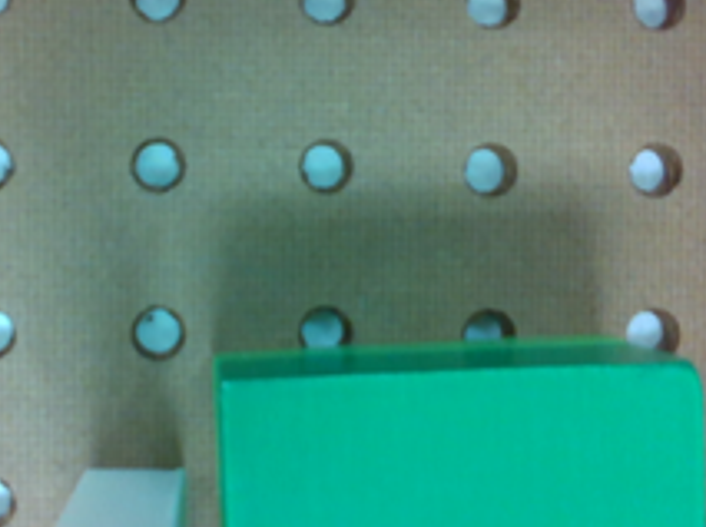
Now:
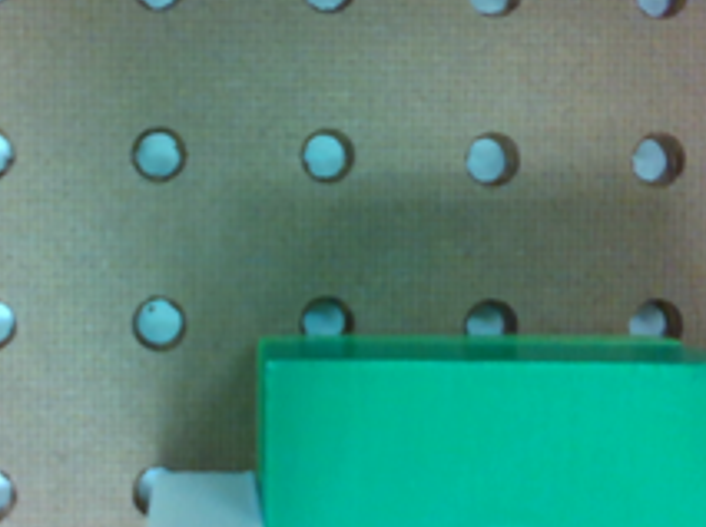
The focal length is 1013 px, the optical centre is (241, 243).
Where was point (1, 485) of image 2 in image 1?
[1, 493]
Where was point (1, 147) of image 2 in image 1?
[1, 158]
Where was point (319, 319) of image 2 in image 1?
[318, 329]
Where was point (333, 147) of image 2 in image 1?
[331, 157]
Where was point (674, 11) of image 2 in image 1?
[672, 23]
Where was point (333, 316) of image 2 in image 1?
[332, 326]
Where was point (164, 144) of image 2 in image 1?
[163, 154]
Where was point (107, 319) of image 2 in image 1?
[106, 329]
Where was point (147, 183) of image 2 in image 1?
[146, 194]
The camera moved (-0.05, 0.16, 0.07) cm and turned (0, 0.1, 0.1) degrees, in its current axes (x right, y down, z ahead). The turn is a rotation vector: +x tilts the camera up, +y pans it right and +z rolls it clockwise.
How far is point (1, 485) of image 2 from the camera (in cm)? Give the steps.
Match in image 1: (1, 493)
Lens distortion: small
Corrected for the turn = (1, 493) rotated by (0, -0.1, -0.1) degrees = (0, 494)
Disparity in y = 494 - 485 = 9 px, too small to triangulate
Depth by eye ≈ 15.2 cm
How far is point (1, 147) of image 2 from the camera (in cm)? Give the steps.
Match in image 1: (1, 158)
Lens distortion: small
Corrected for the turn = (1, 158) rotated by (0, -0.1, -0.1) degrees = (-1, 158)
Disparity in y = 158 - 147 = 11 px
Pixels from centre = 158 - 243 = -85 px
Depth = (focal length · move down - pixels from centre · move ahead) / disparity = (1013 · 0.16 - (-85) · 0.07) / 11 = (162.08 - (-5.95)) / 11 = 168.03 / 11 = 15.3 cm
